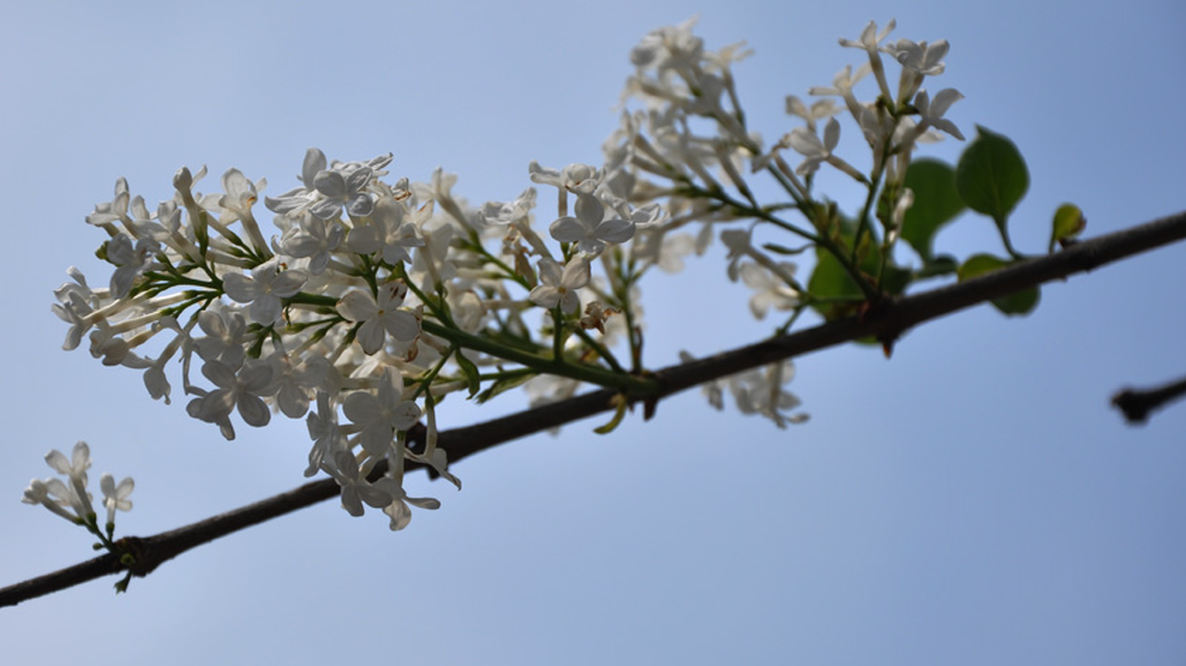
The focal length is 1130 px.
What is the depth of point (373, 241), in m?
0.210
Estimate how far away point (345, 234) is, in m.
0.215
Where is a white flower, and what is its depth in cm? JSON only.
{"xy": [380, 414], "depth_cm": 21.6}
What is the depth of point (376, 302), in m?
0.215
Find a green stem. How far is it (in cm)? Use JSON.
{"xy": [544, 363], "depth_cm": 24.0}
